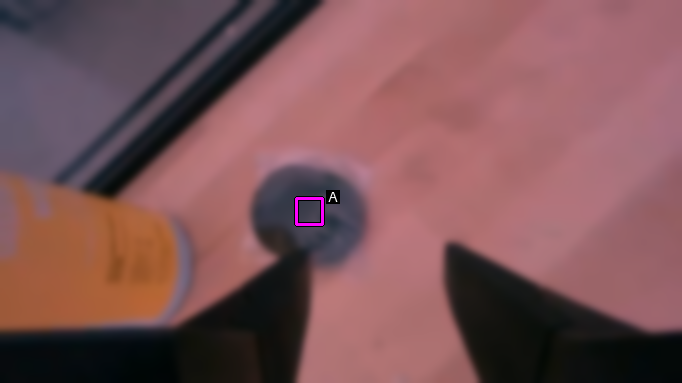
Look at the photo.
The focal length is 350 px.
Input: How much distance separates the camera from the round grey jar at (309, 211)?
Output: Relative to the camera, the round grey jar at (309, 211) sits at a depth of 27.0 centimeters.
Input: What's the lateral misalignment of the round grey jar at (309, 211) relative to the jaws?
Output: The lateral shift required before the jaws line up with the round grey jar at (309, 211) is 3.7 centimeters to the left.
